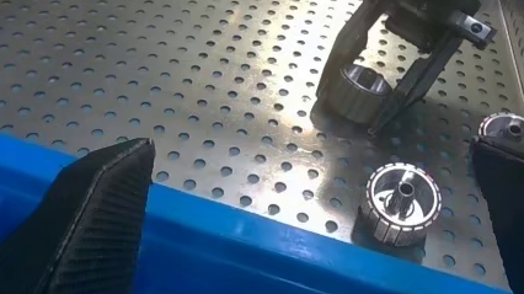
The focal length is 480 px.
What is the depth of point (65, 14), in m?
0.344
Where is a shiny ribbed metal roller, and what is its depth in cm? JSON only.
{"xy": [402, 203], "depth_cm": 23.3}
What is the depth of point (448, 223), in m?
0.253
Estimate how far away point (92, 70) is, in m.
0.305
